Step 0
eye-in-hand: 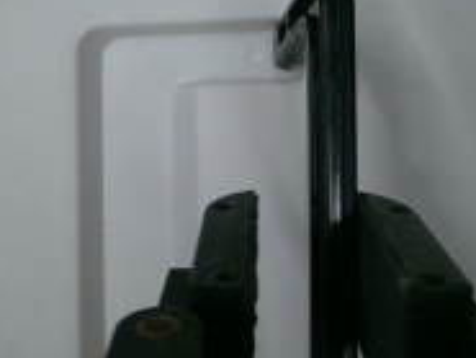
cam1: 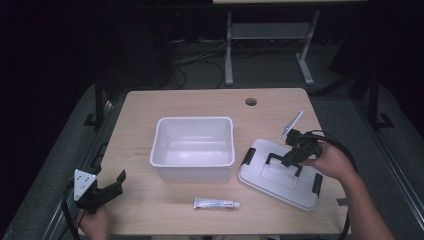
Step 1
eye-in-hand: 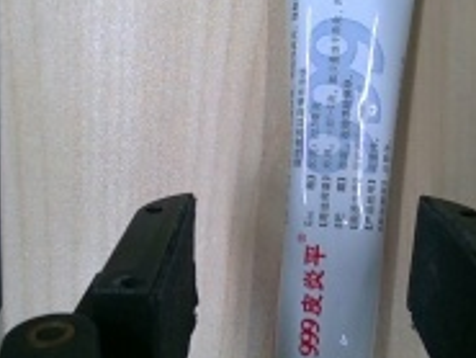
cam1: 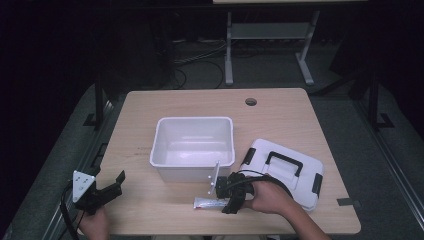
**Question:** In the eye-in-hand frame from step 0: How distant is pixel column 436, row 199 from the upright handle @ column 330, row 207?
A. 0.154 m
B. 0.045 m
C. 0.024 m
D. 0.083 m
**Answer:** D.

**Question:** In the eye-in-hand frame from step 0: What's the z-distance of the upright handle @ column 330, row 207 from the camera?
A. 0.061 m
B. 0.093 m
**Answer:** B.

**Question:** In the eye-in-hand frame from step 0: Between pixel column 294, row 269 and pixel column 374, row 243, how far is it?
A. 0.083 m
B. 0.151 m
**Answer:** A.

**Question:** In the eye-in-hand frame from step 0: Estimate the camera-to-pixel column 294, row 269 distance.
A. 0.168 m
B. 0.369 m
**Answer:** A.

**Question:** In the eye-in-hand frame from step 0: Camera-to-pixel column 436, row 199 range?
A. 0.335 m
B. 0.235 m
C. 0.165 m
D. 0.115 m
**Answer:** C.

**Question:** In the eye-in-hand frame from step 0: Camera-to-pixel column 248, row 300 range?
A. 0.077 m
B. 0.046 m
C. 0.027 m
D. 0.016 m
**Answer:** A.

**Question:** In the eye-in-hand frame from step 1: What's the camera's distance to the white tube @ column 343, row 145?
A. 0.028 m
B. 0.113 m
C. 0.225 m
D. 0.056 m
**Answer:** B.

